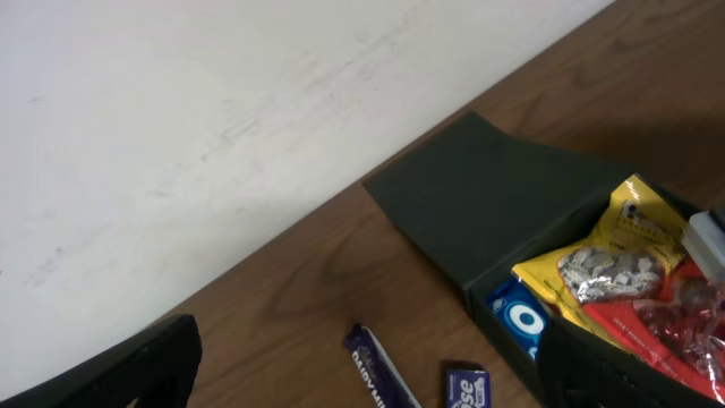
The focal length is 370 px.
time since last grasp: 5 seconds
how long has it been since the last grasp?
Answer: 5 seconds
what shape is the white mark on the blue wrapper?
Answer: a round ring
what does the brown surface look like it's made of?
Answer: it looks like wood, or something with a wood-grain finish.
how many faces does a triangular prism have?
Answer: five faces
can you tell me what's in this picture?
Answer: a dark open box holding yellow, red and blue snack packets sits on a brown wood-grain surface next to a pale wall, with two purple wrapped items nearby and dark gripper fingers at the bottom edge.
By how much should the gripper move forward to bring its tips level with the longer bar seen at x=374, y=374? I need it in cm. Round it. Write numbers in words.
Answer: eighteen centimetres
